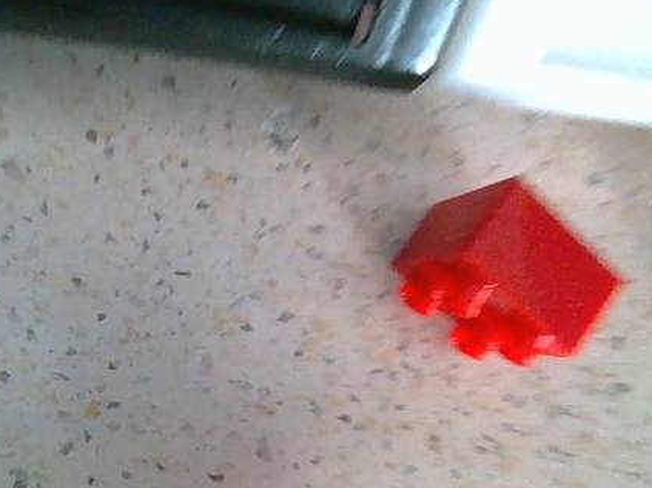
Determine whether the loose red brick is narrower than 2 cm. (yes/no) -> no
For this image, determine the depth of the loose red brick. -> The camera is 11.0 cm from the loose red brick.
